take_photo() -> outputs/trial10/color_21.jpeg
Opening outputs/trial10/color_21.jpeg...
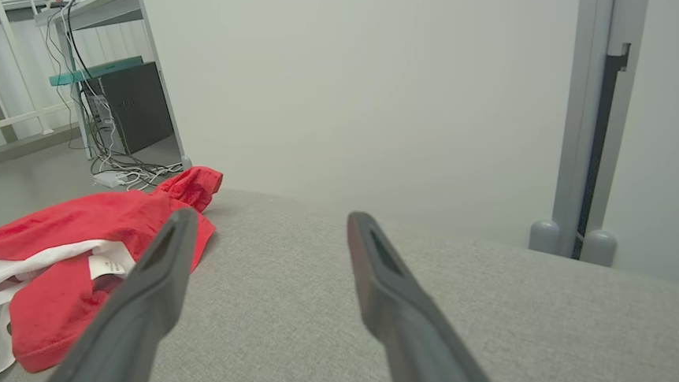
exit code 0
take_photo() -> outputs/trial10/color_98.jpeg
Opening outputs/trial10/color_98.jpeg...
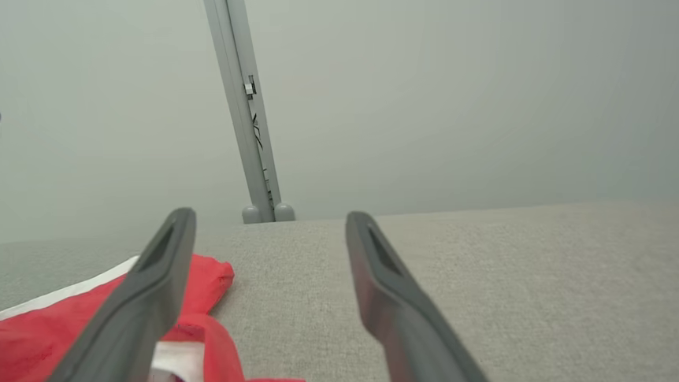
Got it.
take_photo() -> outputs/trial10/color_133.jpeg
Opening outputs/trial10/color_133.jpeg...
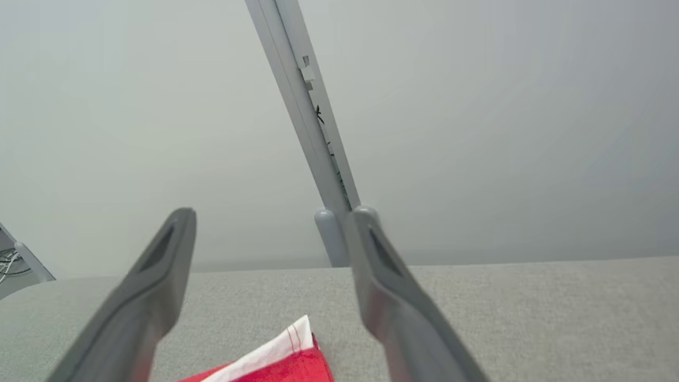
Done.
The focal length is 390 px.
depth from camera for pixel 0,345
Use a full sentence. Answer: Relative to the camera, pixel 0,345 sits at a depth of 413 mm.
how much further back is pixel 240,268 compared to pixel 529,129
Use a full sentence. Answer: The additional distance from the camera to pixel 240,268, beyond pixel 529,129, is 296 mm.
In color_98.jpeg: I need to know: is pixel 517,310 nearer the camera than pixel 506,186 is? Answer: Yes.
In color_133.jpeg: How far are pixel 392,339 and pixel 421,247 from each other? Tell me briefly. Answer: Pixel 392,339 and pixel 421,247 sit about 637 mm from each other.
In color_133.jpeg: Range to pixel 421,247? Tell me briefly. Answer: From the lens, pixel 421,247 is about 700 mm away.
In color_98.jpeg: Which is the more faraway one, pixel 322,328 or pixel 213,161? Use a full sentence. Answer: Of pixel 322,328 and pixel 213,161, the camera is farther from pixel 213,161.
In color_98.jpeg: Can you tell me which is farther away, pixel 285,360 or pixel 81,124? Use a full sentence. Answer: Comparing pixel 81,124 and pixel 285,360, the more distant object is pixel 81,124.
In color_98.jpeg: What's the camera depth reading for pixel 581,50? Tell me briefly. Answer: The photo places pixel 581,50 at a depth of 644 mm.
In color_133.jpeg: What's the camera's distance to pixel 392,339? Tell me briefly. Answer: The scene depth at pixel 392,339 is 80 mm.
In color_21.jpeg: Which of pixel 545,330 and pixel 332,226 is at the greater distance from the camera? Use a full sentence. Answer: Of pixel 545,330 and pixel 332,226, the camera is farther from pixel 332,226.
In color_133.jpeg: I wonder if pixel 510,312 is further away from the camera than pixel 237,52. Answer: No.
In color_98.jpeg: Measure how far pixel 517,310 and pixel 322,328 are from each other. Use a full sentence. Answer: A straight line from pixel 517,310 to pixel 322,328 would be 143 mm long.
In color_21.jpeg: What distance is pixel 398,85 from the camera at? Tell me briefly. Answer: The distance between the lens and pixel 398,85 is 713 mm.
